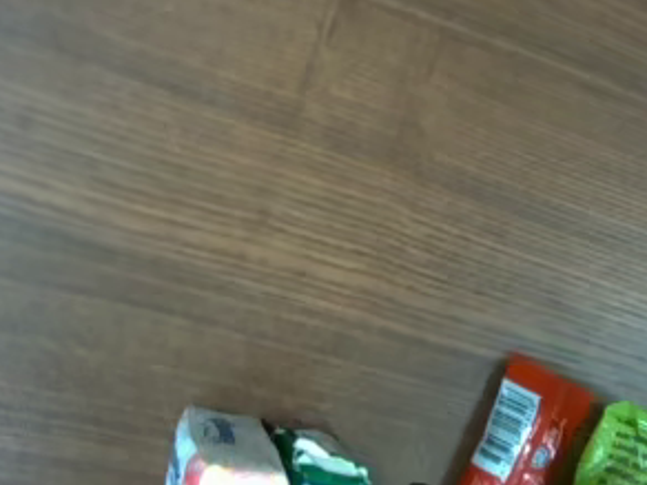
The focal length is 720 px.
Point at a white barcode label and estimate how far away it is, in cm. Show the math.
Location: (517, 401)
Endpoints: (491, 473), (523, 389)
Size in the image = √((523 - 491)² + (473 - 389)²) = 90 px
Real size ≈ 3.3 cm
Depth = focal length × real size / size in the image = 720 × 3.3 / 90 = 26.4 cm
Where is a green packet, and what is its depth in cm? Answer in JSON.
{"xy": [320, 466], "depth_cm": 21.6}
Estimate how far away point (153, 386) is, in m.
0.231
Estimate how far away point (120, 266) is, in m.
0.224
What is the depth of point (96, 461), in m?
0.228
